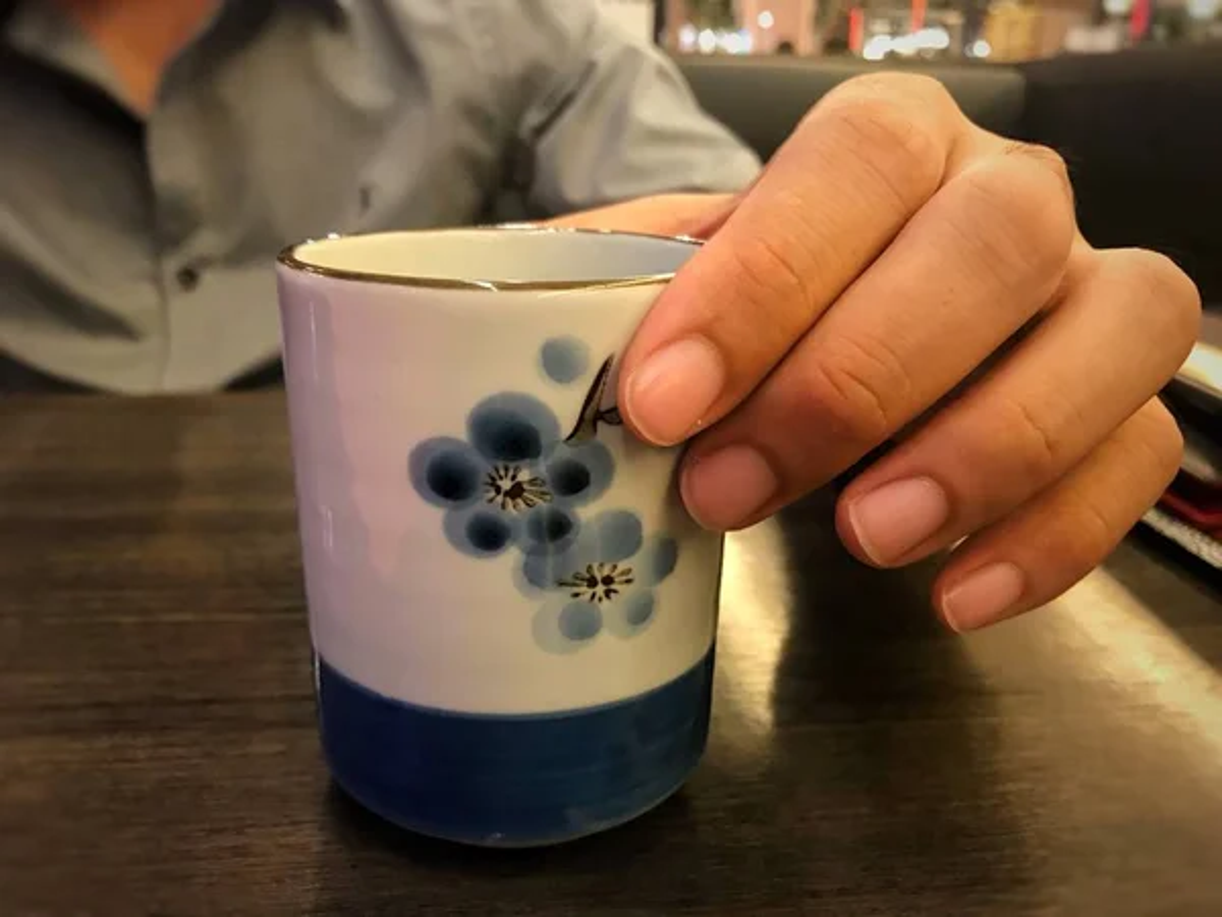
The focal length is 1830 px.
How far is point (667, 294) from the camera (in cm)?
27.8
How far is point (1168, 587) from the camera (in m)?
0.399
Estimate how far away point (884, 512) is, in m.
0.305
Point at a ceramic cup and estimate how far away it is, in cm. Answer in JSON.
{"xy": [491, 534], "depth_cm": 27.6}
